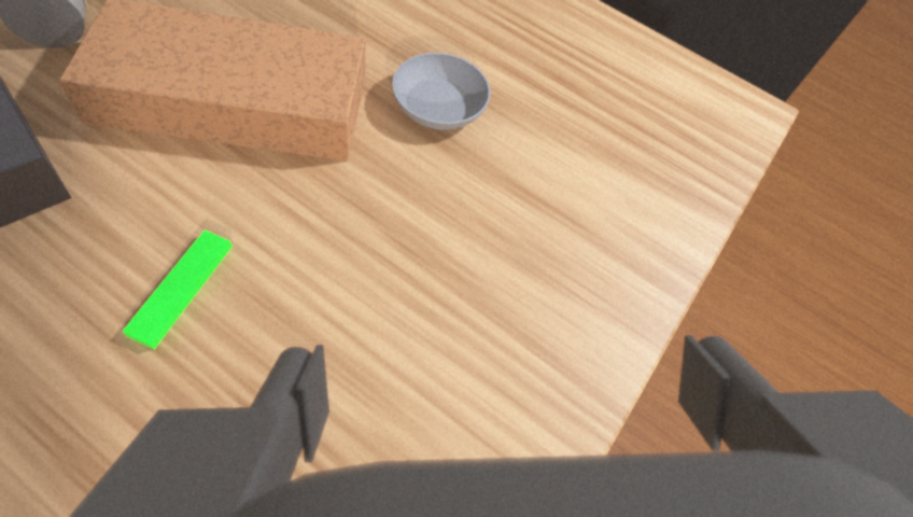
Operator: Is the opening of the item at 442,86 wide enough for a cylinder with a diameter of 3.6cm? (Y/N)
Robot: Y.
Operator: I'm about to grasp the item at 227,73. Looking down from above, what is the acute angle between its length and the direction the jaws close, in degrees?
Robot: 5°.
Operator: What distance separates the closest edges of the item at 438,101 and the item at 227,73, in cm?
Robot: 1.9cm.
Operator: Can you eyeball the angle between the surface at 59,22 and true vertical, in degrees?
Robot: 0°.
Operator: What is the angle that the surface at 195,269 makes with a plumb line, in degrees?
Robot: 90°.
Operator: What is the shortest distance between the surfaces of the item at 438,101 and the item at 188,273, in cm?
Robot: 13.1cm.
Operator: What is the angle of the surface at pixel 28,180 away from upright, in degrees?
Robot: 0°.
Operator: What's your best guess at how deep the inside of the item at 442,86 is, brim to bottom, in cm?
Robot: 1.4cm.
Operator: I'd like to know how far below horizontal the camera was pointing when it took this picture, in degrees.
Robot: 58°.
